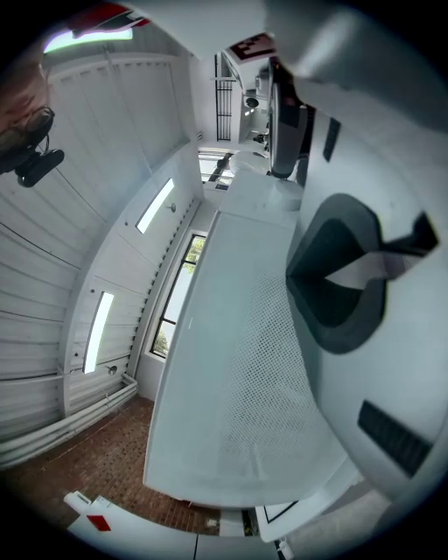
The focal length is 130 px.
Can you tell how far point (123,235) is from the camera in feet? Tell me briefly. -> Approximately 5.7 ft.
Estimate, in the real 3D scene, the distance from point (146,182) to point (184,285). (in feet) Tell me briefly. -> Close to 7.7 ft.
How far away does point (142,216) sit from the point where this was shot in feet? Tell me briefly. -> It's 5.3 ft away.
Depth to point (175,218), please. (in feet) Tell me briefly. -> Roughly 10.3 ft.
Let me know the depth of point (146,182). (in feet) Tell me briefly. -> Maybe 5.2 ft.
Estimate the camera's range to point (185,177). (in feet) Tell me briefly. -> Its depth is about 9.3 ft.
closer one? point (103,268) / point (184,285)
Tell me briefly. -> Closer: point (103,268)
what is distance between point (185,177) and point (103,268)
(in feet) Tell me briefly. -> Straight line: 9.6 ft.
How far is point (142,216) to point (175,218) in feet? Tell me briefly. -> Approximately 5.5 ft.
